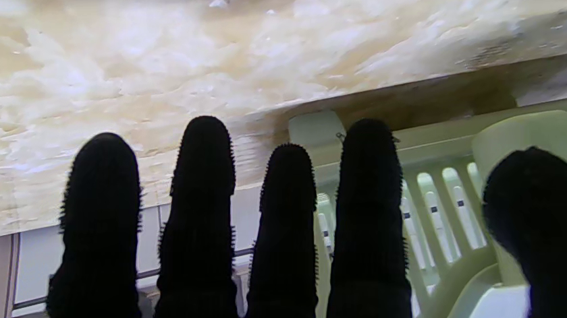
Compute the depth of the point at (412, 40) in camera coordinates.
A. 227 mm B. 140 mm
A
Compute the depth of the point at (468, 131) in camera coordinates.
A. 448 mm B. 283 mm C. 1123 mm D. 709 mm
B
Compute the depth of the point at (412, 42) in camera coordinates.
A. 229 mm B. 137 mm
A
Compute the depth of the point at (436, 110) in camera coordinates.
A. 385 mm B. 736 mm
A
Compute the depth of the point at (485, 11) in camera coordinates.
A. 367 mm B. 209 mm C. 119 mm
B
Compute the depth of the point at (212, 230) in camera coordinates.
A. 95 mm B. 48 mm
A
